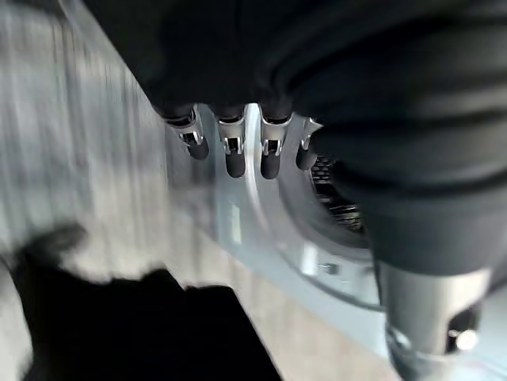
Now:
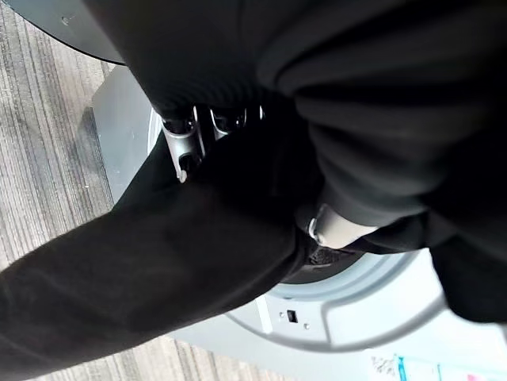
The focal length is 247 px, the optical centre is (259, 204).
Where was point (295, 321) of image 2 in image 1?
[336, 273]
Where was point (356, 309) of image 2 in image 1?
hidden
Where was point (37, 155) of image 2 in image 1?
hidden
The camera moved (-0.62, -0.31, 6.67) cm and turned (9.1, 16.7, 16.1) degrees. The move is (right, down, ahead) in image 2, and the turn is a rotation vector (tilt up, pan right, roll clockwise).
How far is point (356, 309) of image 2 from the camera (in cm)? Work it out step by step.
Match in image 1: hidden, so can't triangulate
Depth by eye: about 26.7 cm
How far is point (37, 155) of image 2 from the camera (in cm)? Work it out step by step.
Match in image 1: hidden, so can't triangulate
Depth by eye: about 45.1 cm
